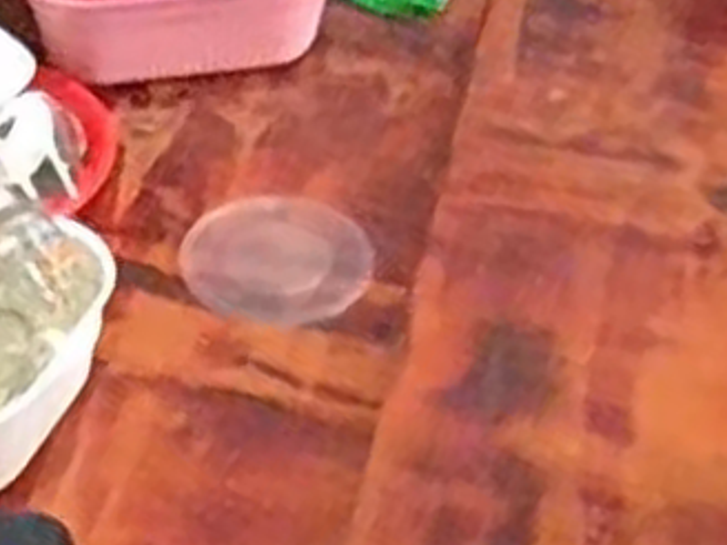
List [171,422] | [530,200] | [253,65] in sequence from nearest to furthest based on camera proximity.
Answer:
[171,422]
[530,200]
[253,65]

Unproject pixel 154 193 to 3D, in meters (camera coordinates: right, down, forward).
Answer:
(-0.169, -0.064, 1.238)

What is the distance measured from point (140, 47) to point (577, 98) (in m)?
0.373

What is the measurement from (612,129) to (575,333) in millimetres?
253

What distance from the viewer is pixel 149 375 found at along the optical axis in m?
1.092

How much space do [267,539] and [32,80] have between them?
1.641 feet

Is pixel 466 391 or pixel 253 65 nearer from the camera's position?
pixel 466 391

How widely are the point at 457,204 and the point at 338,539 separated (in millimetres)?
354

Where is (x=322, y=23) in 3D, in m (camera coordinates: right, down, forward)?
(-0.039, -0.225, 1.421)

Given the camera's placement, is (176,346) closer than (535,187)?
Yes

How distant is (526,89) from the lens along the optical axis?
136.1cm

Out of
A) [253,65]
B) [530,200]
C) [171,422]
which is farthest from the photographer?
[253,65]

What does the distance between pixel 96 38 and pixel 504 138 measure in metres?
0.355

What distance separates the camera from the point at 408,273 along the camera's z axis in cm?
117.7

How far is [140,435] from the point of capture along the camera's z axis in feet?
3.458

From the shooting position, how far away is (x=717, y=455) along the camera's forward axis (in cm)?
105.4

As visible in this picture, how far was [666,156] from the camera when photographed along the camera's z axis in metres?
1.302

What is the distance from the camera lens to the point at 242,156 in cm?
129.3

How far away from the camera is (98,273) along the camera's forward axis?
1020mm

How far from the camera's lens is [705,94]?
136.0cm

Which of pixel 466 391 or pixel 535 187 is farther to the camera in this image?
pixel 535 187

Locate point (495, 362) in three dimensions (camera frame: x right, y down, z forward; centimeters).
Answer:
(9.1, 6.4, 110.8)

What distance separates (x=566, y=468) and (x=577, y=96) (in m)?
0.428
